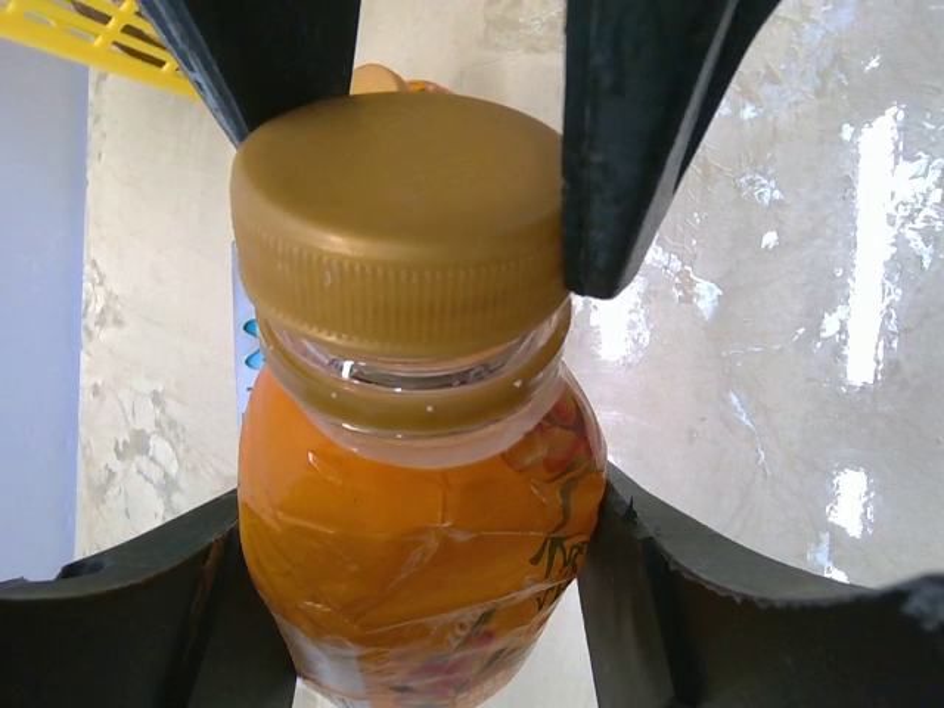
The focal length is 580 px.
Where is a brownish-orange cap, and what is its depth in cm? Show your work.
Position in the image: (398, 214)
Opposite edges: (234, 232), (560, 220)
Apparent size = sqrt((560 - 234)^2 + (232 - 220)^2) = 326 px
Real size: about 3.3 cm
Distance from the camera = focal length * real size / apparent size = 580 * 3.3 / 326 = 5.9 cm
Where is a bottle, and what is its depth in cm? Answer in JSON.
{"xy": [424, 456], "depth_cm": 7.4}
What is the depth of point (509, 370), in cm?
7.0
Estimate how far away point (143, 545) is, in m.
0.081
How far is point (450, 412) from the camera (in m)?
0.068
